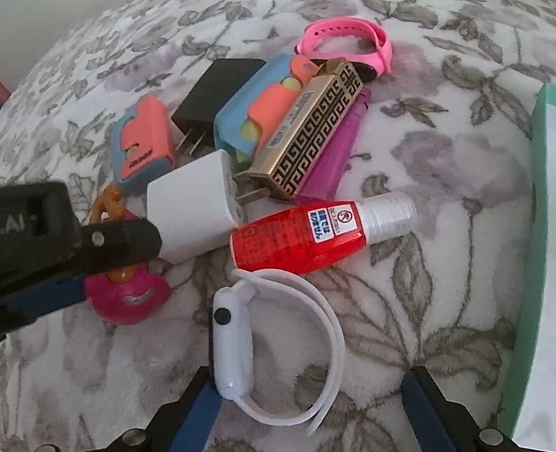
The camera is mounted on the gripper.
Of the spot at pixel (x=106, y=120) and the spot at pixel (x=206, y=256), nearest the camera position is the spot at pixel (x=206, y=256).
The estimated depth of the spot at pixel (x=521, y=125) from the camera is fifteen centimetres.
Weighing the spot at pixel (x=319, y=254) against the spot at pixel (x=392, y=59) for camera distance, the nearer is the spot at pixel (x=319, y=254).
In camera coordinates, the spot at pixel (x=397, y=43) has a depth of twenty-one centimetres.
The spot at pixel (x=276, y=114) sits seventeen centimetres from the camera.
